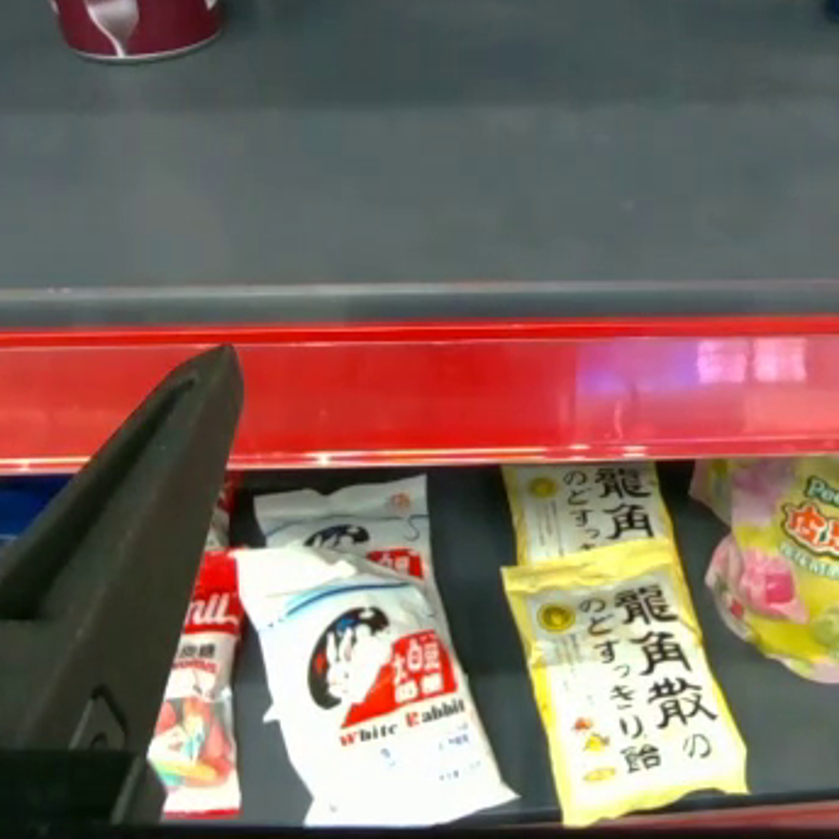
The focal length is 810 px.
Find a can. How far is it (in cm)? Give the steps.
Location: (137, 10)
Edges: (54, 10), (218, 10)
Apparent size = 218 - 54 = 164 px
Physical size: about 5.7 cm
Depth = focal length * physical size / apparent size = 810 * 5.7 / 164 = 28.2 cm
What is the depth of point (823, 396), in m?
0.20
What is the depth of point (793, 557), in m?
0.47
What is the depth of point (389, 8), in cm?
32.2
